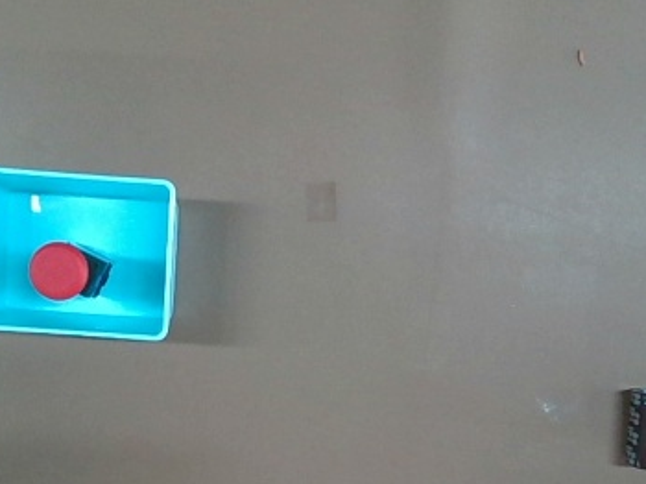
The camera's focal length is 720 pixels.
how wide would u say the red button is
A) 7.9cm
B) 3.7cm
B
